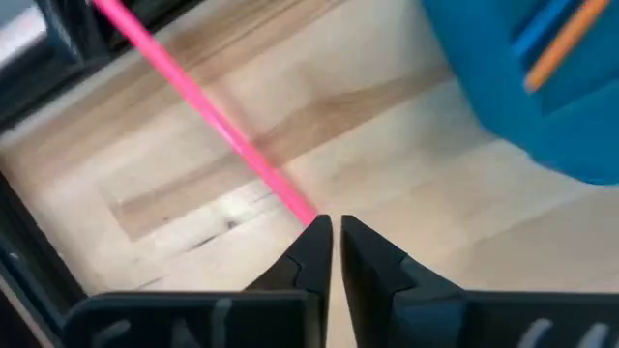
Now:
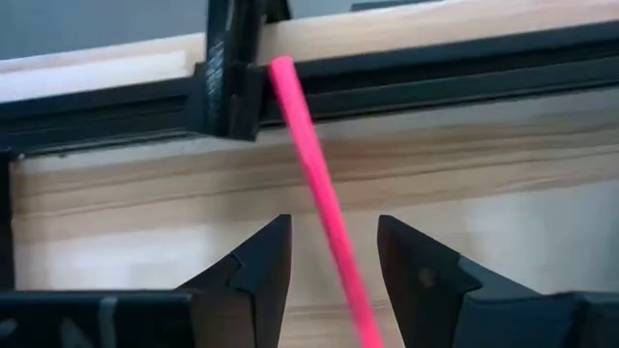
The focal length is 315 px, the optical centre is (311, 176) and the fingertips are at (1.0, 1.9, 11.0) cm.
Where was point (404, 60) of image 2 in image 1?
out of view
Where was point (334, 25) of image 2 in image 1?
out of view
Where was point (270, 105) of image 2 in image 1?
[108, 30]
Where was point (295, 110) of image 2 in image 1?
[129, 26]
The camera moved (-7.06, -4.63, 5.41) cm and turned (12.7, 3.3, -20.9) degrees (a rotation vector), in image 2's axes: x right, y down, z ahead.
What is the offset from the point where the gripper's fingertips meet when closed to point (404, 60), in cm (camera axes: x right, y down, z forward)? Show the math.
Match in image 1: out of view, so can't triangulate
Estimated depth ≈ 11.1 cm
Right of the camera = (x - centre x) · depth / focal length = (404 - 311) · 11.1 / 315 = 3.3 cm
Down from the camera = (y - centre y) · depth / focal length = (60 - 176) · 11.1 / 315 = -4.1 cm
Offset = (right, down, depth) - fingertips = (3.3, -4.1, 11.1) - (1.0, 1.9, 11.0) = (2.3, -6.0, 0.1) cm
Would closing now pinch that exact spot? no
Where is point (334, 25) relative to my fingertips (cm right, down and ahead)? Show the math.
Match in image 1: out of view, so can't triangulate
Estimated depth ≈ 12.6 cm
Right of the camera = (x - centre x) · depth / focal length = (334 - 311) · 12.6 / 315 = 0.9 cm
Down from the camera = (y - centre y) · depth / focal length = (25 - 176) · 12.6 / 315 = -6.0 cm
Offset = (right, down, depth) - fingertips = (0.9, -6.0, 12.6) - (1.0, 1.9, 11.0) = (-0.1, -7.9, 1.6) cm
Would closing now pinch that exact spot? no
